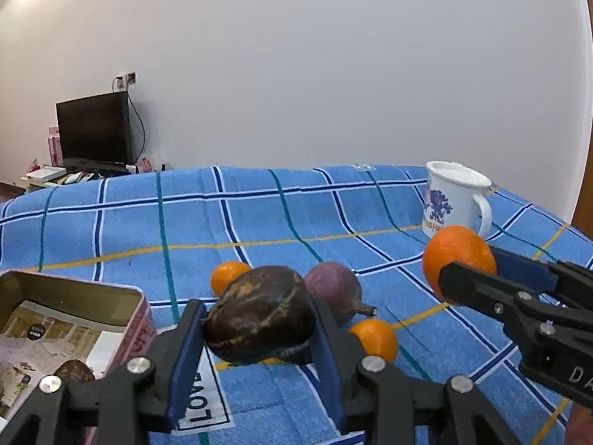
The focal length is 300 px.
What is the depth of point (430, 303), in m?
0.25
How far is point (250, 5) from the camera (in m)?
1.17
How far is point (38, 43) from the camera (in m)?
1.79
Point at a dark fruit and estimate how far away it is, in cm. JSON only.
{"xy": [263, 317], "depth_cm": 9.5}
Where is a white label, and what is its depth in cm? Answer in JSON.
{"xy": [208, 409], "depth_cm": 16.1}
